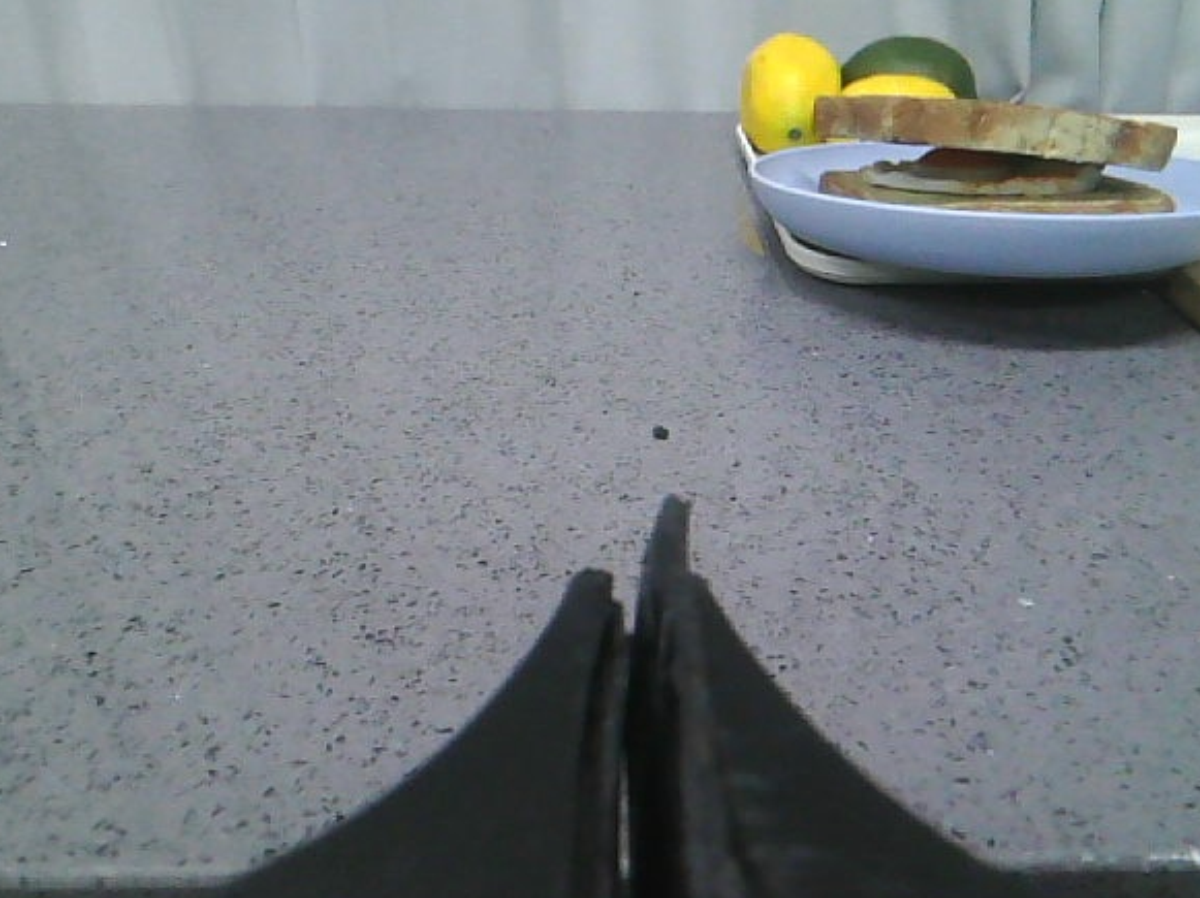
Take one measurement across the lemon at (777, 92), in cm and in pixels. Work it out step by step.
Physical span ≈ 5.9 cm
Endpoints: (742, 92), (835, 92)
Span in the image = 835 - 742 = 93 px
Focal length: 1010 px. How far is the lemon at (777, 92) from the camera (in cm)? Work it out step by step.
Distance = focal length * physical span / span in the image = 1010 * 5.9 / 93 = 64.1 cm
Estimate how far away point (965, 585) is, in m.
0.273
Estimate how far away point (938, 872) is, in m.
0.064
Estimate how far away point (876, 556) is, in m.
0.284
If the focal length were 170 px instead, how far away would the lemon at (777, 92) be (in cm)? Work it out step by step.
Distance = focal length * physical span / span in the image = 170 * 5.9 / 93 = 10.8 cm
